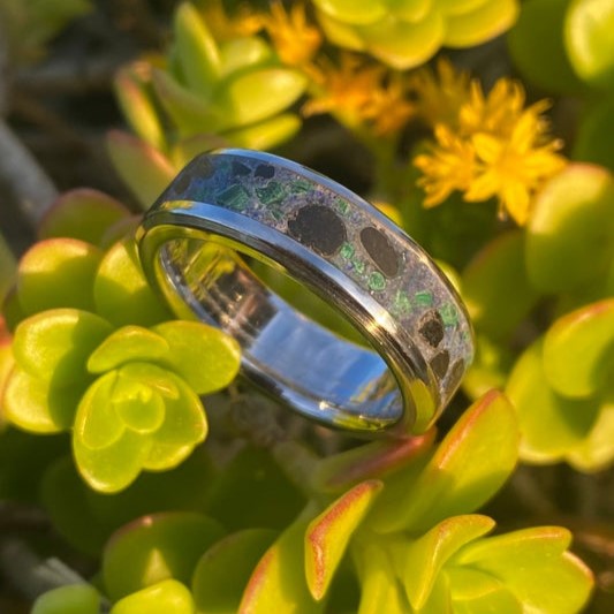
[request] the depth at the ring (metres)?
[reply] 0.096 m
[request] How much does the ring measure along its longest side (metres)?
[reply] 0.022 m
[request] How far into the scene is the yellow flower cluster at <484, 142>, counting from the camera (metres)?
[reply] 0.113 m
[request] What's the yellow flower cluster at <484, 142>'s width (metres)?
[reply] 0.012 m
